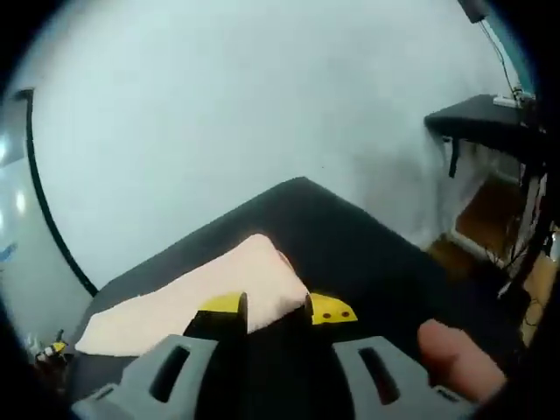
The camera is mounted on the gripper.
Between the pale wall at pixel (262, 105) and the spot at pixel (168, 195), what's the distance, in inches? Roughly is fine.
16 in.

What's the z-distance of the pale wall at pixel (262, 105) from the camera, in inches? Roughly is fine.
18 in.

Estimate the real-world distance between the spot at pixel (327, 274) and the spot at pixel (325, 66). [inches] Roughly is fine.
22 in.

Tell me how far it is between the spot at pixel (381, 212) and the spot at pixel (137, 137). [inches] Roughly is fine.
37 in.

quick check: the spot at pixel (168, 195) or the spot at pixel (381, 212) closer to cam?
The spot at pixel (168, 195).

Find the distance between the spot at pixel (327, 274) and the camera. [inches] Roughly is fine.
8 in.

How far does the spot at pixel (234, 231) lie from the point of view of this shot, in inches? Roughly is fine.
17 in.

